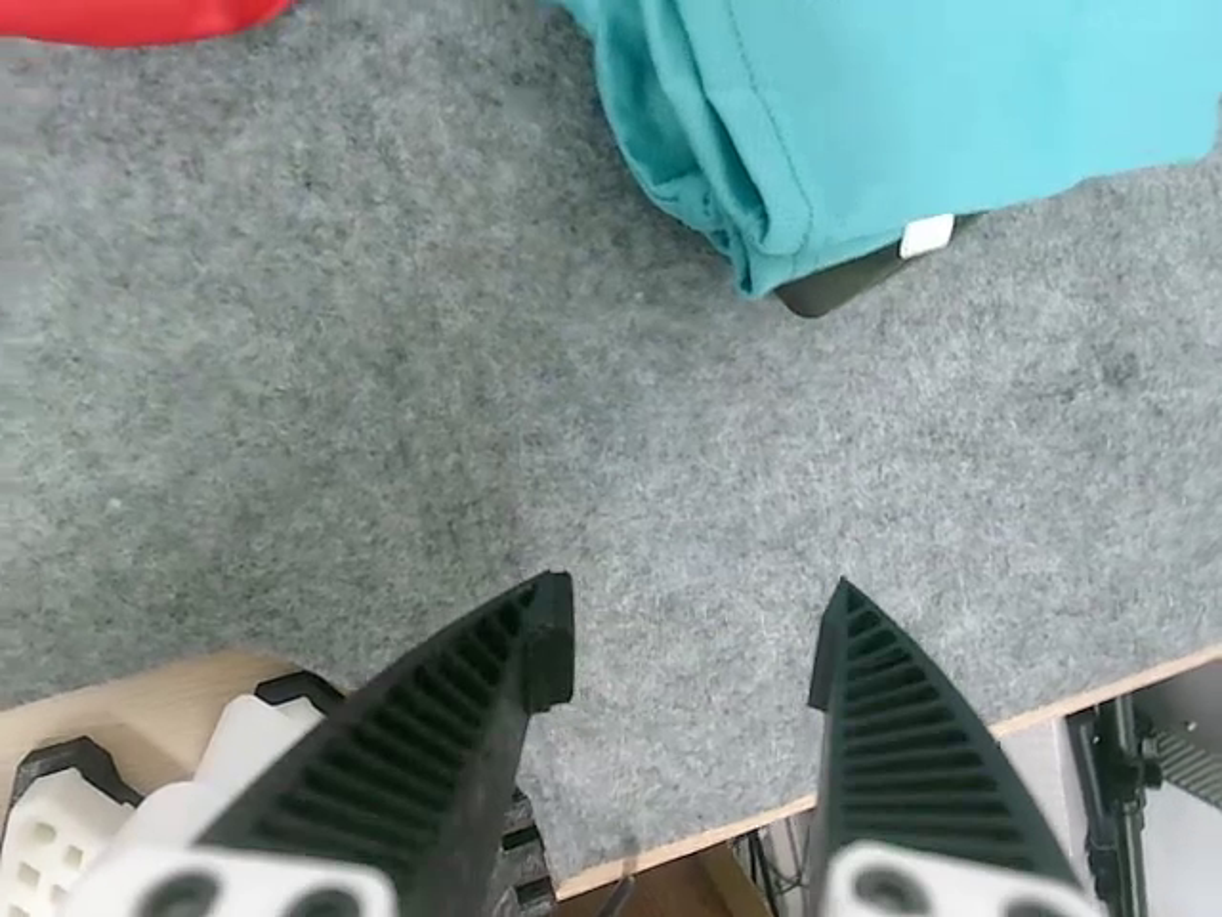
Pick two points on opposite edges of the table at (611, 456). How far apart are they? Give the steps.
Real size ≈ 20.7 cm
Opposite edges: (611, 144), (611, 875)
Apparent size = 875 − 144 = 731 px
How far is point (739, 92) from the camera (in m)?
0.183
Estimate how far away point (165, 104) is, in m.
0.196
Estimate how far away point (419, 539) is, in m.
0.224
